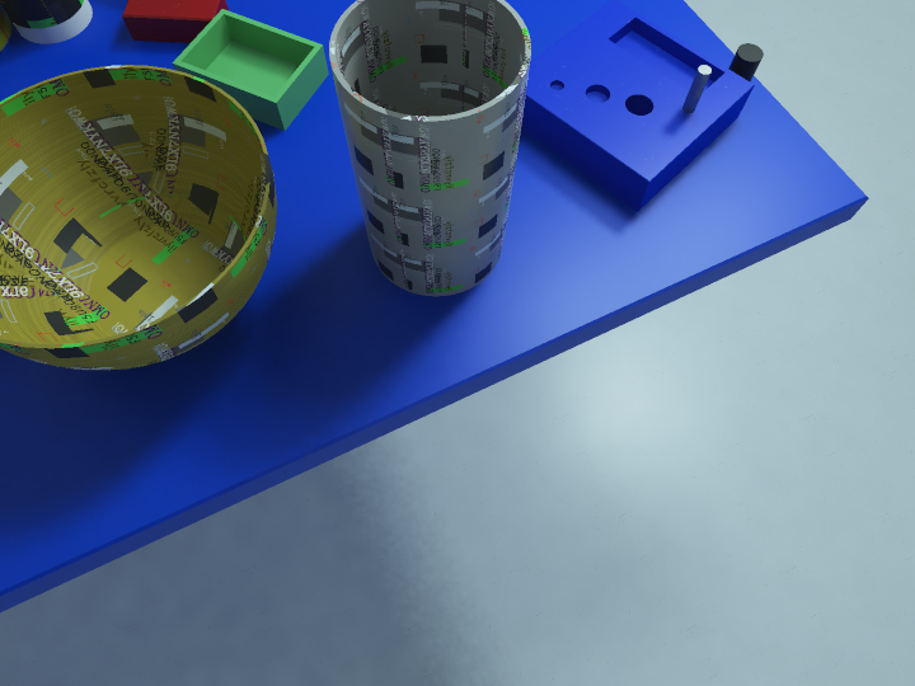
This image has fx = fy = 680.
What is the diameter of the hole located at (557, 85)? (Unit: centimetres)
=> 1.1
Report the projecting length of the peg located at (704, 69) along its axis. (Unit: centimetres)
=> 3.6
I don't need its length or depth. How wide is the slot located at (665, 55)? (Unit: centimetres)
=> 3.5
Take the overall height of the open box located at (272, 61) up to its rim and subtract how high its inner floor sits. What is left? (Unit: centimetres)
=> 2.4
